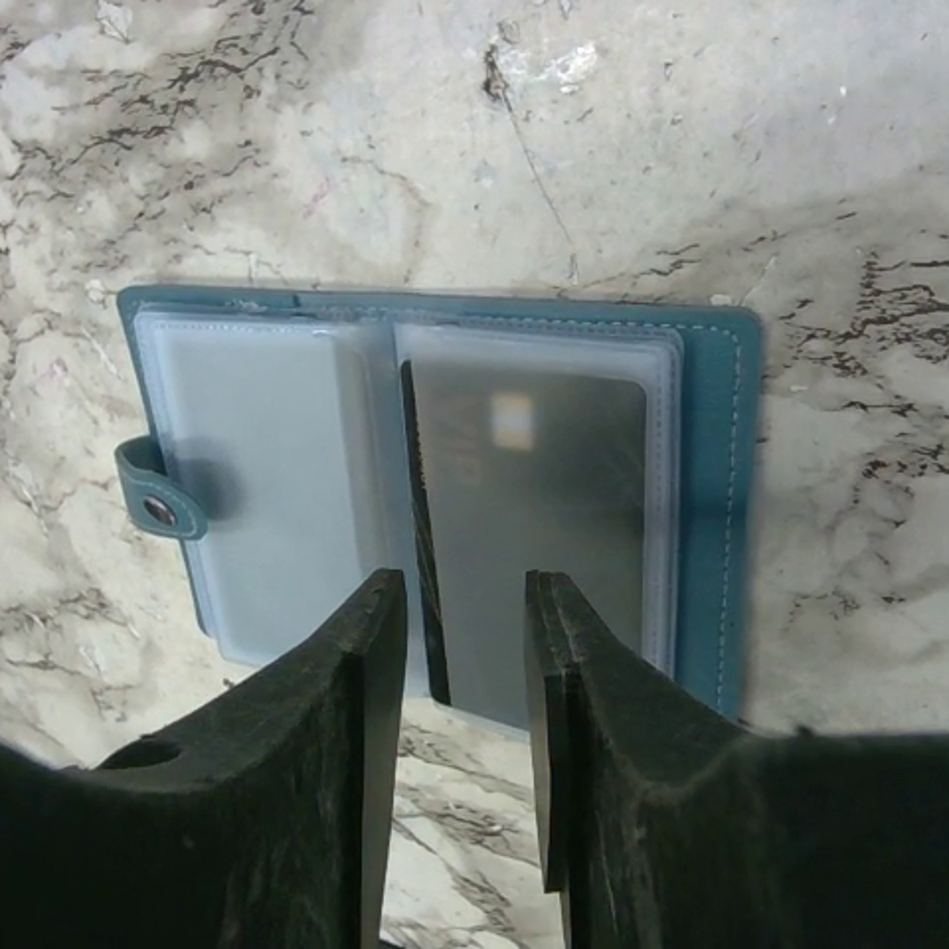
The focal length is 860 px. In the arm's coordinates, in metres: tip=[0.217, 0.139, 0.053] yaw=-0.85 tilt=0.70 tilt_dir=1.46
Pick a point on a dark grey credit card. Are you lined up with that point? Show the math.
Dark grey credit card: pixel (526, 435)
Spot straight below the gripper: (545, 521)
Error right in the picture ~ -0.005 m
Error up in the picture ~ 0.017 m
Picture right, in the arm's axes = (cos(yaw), sin(yaw)) = (cos(-0.85), sin(-0.85)) = (0.660, -0.751)
Picture up, in the arm's axes = (-sin(yaw), cos(yaw)) = (0.751, 0.660)
Move = error right * picture right + error up * picture up = -0.005 * (0.660, -0.751) + 0.017 * (0.751, 0.660) = (0.009, 0.015) m
Target = tip + move = (0.217, 0.139) + (0.009, 0.015) = (0.226, 0.154) m
Length of the move = sqrt(0.009**2 + 0.015**2) = 0.017 m
Lined up (within 0.02 m)? 0.017 < 0.02, so yes
